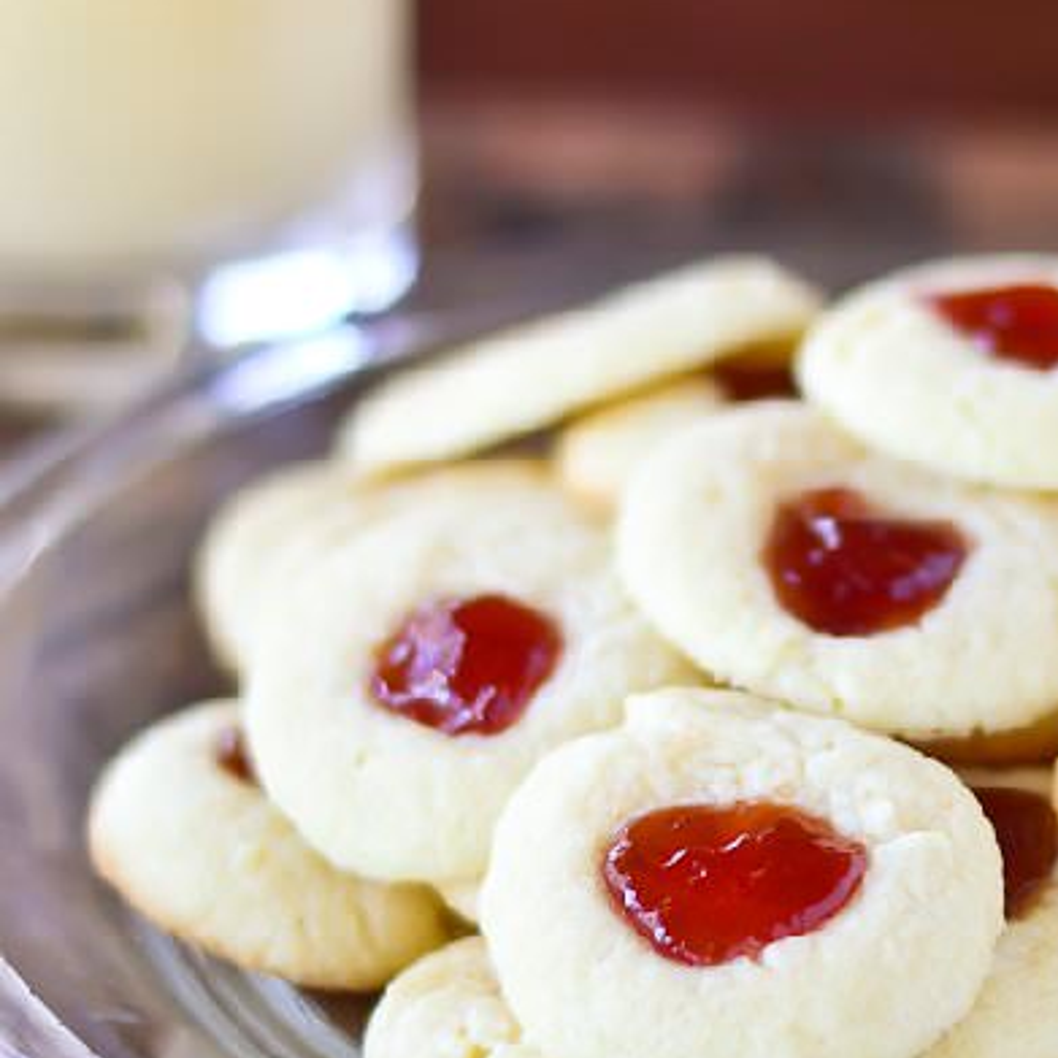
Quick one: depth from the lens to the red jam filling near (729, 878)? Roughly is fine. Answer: Estimated at 13 in.
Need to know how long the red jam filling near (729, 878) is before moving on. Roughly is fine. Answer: I make the red jam filling near (729, 878) about 1 in.
